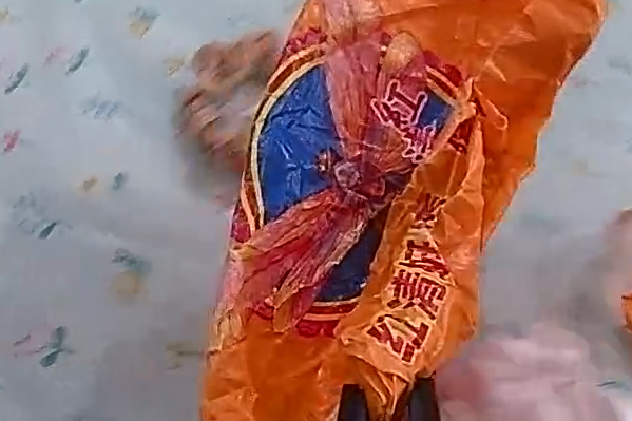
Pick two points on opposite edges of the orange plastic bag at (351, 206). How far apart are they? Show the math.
True span: about 5.3 cm
Edges: (247, 163), (478, 259)
Span in the image = sqrt((478 - 247)^2 + (259 - 163)^2) = 250 px
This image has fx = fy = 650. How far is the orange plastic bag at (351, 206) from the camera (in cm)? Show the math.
Distance from the camera = focal length * true span / span in the image = 650 * 5.3 / 250 = 13.8 cm
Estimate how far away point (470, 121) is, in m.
0.143
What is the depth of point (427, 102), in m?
0.146
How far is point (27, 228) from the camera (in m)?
0.224
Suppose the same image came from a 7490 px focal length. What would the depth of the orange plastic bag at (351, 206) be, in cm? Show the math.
Distance from the camera = focal length * true span / span in the image = 7490 * 5.3 / 250 = 158.8 cm
